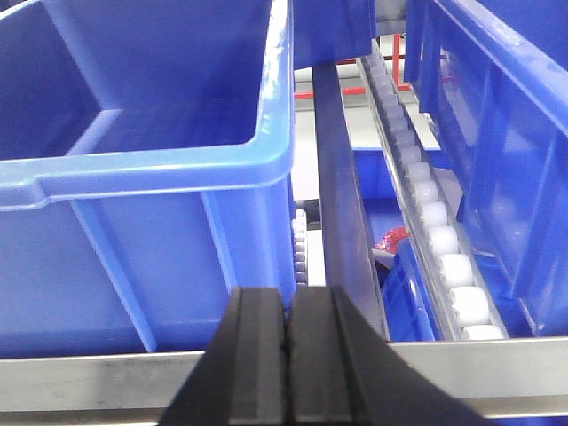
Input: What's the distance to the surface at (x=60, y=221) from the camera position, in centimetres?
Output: ~24.2 centimetres
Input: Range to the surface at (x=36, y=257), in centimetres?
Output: ~26.0 centimetres
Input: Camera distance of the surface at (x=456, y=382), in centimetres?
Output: ~29.5 centimetres
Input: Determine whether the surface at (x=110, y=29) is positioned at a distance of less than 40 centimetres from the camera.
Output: no
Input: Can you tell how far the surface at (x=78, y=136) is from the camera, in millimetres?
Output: ~612 millimetres
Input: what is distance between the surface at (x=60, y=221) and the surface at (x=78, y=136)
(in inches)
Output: ~16.4 inches
